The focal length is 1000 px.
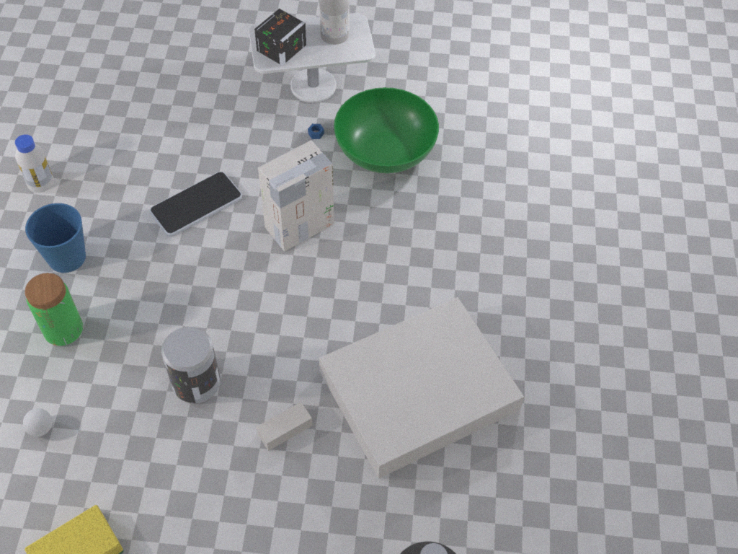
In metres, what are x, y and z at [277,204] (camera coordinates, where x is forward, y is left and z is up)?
(1.572, 0.144, 0.114)

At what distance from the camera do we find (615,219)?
5.638 ft

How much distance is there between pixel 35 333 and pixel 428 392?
0.628 meters

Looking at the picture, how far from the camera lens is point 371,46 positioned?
70.12 inches

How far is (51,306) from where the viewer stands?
147.0 cm

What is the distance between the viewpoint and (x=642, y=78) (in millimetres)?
1907

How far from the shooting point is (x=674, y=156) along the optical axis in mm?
1800

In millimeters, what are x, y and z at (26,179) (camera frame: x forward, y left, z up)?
(1708, 587, 166)

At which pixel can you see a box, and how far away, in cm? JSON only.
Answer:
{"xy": [297, 195], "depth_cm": 157.3}

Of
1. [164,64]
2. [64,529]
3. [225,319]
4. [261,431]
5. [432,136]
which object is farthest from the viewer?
[164,64]

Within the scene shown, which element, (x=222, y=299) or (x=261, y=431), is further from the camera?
(x=222, y=299)

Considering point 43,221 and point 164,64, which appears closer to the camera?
point 43,221

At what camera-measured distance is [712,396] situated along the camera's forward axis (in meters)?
1.532

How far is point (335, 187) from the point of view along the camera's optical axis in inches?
68.79

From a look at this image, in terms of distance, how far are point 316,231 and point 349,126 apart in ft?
0.752

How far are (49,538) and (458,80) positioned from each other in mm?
1091

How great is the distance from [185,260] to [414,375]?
17.49 inches

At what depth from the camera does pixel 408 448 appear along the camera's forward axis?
1.427 m
